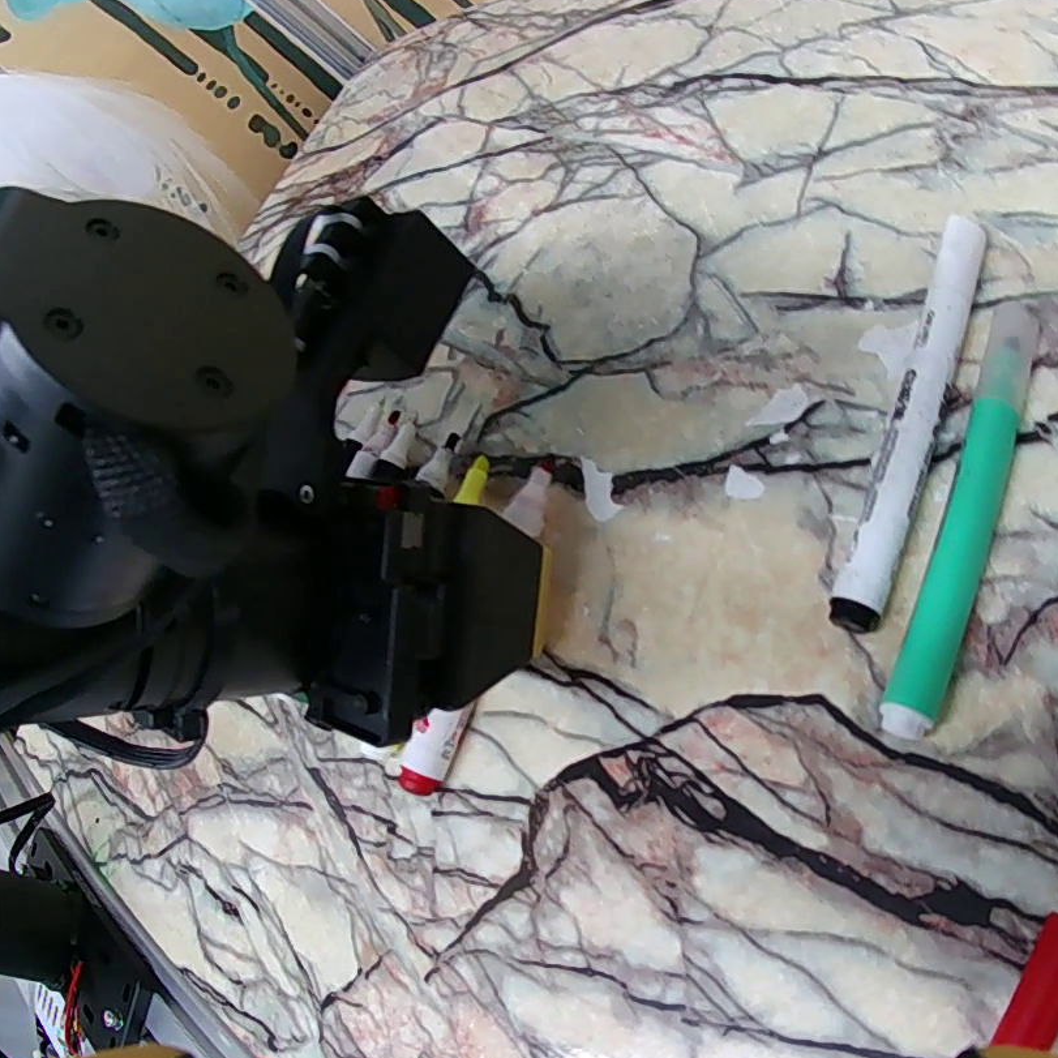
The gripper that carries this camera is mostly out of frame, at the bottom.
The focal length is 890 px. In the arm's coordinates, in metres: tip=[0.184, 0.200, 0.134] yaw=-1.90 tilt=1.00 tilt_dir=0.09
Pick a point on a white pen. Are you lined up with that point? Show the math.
White pen: at (911, 423)
Where the gripper would land if lowered straight down: (893, 988)
Offset right in the image ≈ 0.027 m
Offset up in the image ≈ 0.151 m
Image right, in the arm's axes = (cos(yaw), sin(yaw)) = (cos(-1.90), sin(-1.90)) = (-0.323, -0.946)
Image up, in the arm's axes = (-sin(yaw), cos(yaw)) = (0.946, -0.323)
Move = offset right · image right + offset up · image up = 0.027 · (-0.323, -0.946) + 0.151 · (0.946, -0.323) = (0.134, -0.074) m
New position = tip + move = (0.184, 0.200) + (0.134, -0.074) = (0.318, 0.126) m
Length of the move = √(0.134² + (-0.074)²) = 0.153 m
Lined up (within 0.02 m)? 0.153 ≥ 0.02, so no
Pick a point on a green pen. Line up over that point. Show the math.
Green pen: at (959, 553)
Where the gripper would land if lowered straight down: (893, 988)
Offset right in the image ≈ 0.032 m
Offset up in the image ≈ 0.108 m
Image right, in the arm's axes = (cos(yaw), sin(yaw)) = (cos(-1.90), sin(-1.90)) = (-0.323, -0.946)
Image up, in the arm's axes = (-sin(yaw), cos(yaw)) = (0.946, -0.323)
Move = offset right · image right + offset up · image up = 0.032 · (-0.323, -0.946) + 0.108 · (0.946, -0.323) = (0.092, -0.065) m
New position = tip + move = (0.184, 0.200) + (0.092, -0.065) = (0.276, 0.135) m
Length of the move = √(0.092² + (-0.065)²) = 0.113 m
Lined up to begin with (within 0.02 m)? 0.113 ≥ 0.02, so no
